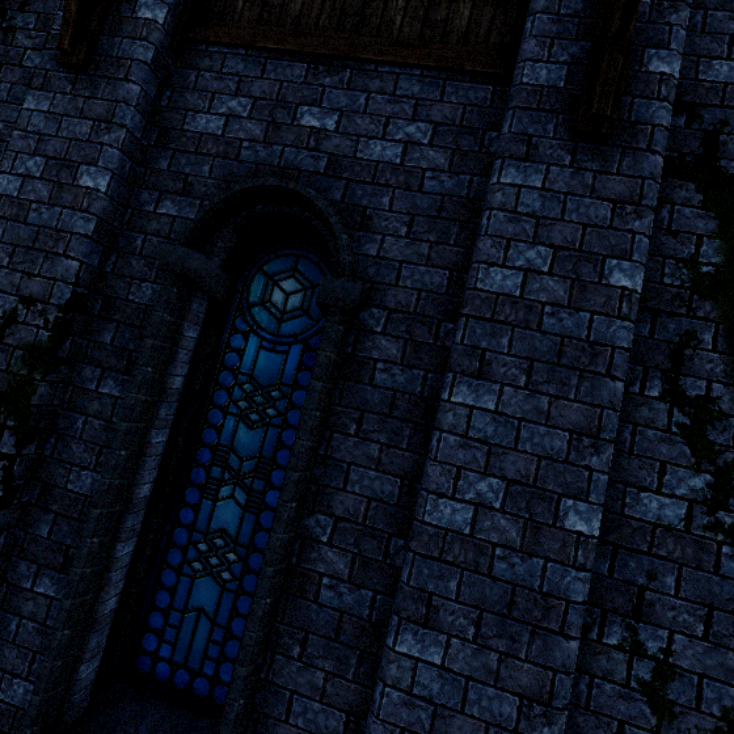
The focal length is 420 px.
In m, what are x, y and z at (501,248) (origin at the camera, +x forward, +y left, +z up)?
(2.71, -0.87, 0.78)

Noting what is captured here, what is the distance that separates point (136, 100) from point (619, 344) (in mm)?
3962

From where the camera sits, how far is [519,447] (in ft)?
8.44

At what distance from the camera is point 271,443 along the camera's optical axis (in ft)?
11.4

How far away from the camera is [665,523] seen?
2705 mm

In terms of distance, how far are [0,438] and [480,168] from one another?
4.00 metres

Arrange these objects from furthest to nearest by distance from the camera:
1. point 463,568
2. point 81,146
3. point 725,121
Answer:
1. point 81,146
2. point 725,121
3. point 463,568

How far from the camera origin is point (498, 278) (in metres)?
2.69

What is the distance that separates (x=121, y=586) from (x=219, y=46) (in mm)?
4432

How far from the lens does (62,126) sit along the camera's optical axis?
3.21 m

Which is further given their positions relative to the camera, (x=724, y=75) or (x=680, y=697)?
(x=724, y=75)

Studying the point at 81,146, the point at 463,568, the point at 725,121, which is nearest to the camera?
the point at 463,568

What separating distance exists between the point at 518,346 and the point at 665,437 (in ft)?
3.71

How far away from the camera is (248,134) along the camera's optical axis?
3.33 metres

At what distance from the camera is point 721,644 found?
8.55 feet

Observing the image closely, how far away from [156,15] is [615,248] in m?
3.93

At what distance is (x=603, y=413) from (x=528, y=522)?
0.78 m

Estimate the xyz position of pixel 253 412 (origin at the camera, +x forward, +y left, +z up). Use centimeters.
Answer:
(353, 96, -37)

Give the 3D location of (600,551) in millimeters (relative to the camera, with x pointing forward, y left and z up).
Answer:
(2728, -1469, -1151)

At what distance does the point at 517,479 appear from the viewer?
101 inches

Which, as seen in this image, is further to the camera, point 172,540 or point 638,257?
point 172,540

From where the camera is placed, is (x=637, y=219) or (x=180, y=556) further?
(x=180, y=556)

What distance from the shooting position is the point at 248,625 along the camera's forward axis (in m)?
2.65
